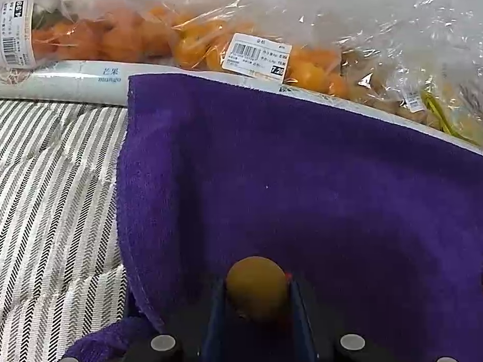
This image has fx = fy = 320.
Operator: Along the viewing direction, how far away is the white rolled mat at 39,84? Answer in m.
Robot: 0.188 m
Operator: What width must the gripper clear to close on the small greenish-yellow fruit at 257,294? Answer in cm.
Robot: 2.4 cm
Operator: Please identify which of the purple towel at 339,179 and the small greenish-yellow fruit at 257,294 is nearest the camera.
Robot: The small greenish-yellow fruit
